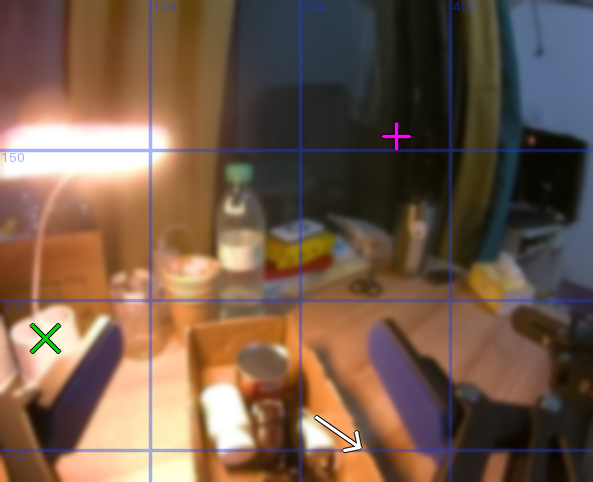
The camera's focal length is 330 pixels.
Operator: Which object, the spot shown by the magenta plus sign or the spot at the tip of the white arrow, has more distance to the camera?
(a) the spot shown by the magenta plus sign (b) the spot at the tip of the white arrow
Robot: (a) the spot shown by the magenta plus sign
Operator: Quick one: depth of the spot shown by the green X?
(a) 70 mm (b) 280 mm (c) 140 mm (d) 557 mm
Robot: (b) 280 mm
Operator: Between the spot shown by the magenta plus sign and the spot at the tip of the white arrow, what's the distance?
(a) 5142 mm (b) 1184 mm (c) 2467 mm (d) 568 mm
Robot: (b) 1184 mm
